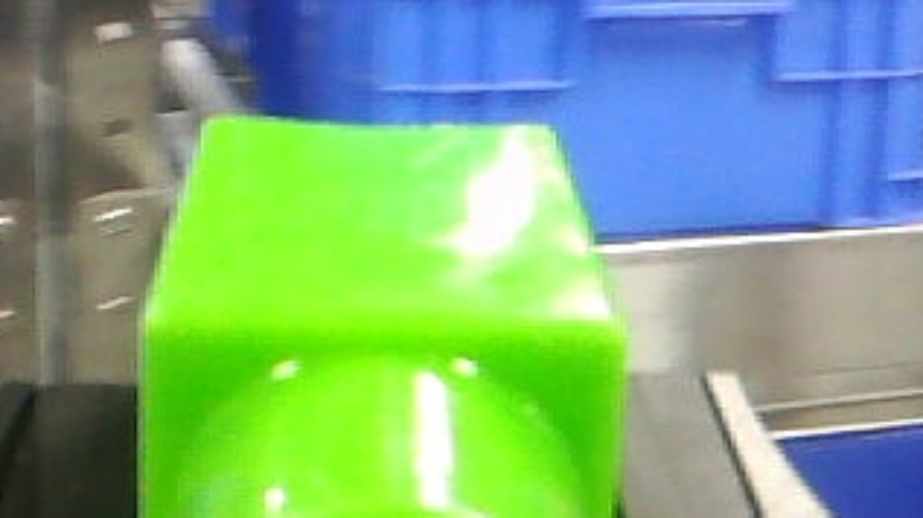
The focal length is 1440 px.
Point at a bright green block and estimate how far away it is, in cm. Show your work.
Location: (385, 347)
Opposite edges: (144, 472), (615, 472)
Apparent size = 615 - 144 = 471 px
Physical size ~ 2.9 cm
Distance from the camera = focal length * physical size / apparent size = 1440 * 2.9 / 471 = 8.9 cm
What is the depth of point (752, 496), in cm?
9.7
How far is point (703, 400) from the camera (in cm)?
10.9
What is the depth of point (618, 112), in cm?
74.4
